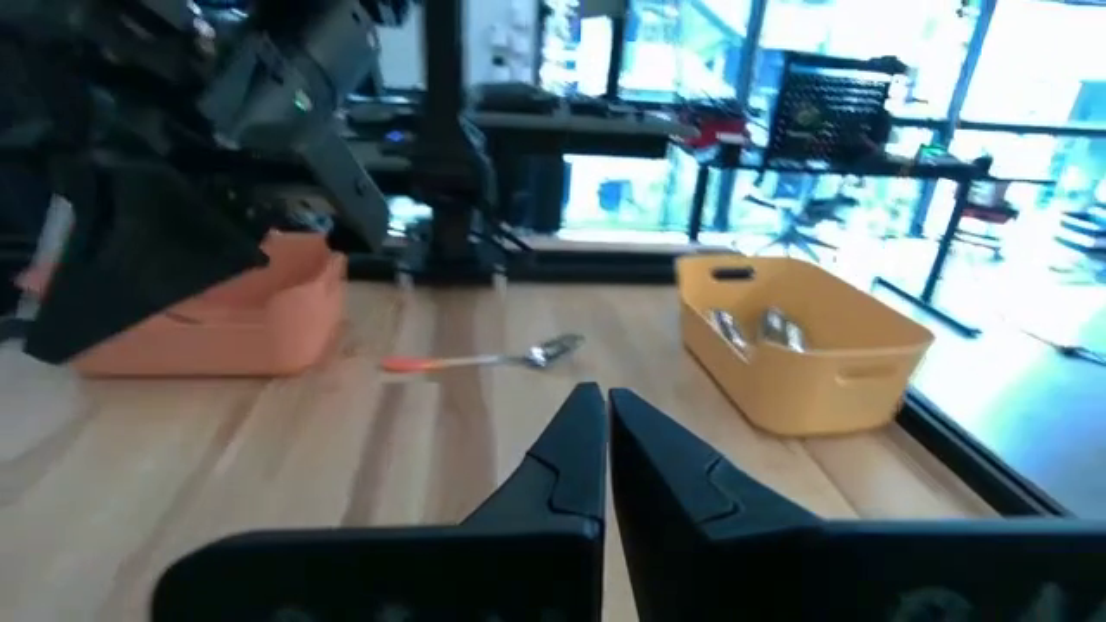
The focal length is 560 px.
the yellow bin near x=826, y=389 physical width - 20.3 cm.
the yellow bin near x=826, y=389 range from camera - 39.1 cm.
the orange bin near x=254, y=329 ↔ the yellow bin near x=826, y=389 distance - 41.6 cm.
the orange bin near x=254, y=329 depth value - 41.2 cm.
